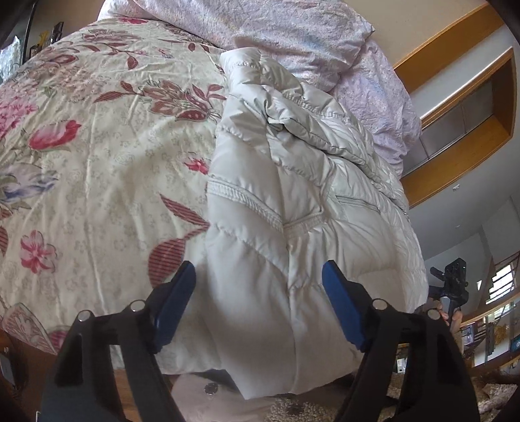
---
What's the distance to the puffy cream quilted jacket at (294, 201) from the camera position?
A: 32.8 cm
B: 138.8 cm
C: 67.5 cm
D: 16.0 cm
D
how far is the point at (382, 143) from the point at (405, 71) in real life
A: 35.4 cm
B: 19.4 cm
A
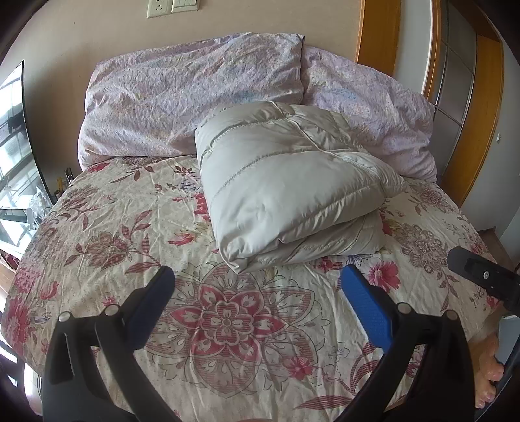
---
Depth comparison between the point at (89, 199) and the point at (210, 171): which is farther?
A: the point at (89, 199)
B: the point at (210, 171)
A
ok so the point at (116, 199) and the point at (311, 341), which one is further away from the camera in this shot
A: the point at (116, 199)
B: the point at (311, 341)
A
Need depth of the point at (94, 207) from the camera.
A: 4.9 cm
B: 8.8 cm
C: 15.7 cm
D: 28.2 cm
D
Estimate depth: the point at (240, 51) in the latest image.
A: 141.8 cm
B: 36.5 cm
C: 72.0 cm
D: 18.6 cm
B
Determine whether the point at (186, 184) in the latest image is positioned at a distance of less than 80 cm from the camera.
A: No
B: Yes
B
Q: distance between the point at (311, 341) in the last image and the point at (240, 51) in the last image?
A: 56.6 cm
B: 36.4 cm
A
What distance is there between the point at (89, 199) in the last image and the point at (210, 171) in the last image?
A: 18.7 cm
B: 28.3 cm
B
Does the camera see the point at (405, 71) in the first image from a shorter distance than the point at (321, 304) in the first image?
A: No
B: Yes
A
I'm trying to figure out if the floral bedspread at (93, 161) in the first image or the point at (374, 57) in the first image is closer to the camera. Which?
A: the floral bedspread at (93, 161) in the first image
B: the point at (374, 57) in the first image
A
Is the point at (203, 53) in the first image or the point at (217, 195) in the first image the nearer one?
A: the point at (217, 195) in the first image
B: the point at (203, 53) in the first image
A
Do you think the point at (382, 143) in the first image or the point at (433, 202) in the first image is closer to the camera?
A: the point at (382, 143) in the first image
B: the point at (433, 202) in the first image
A
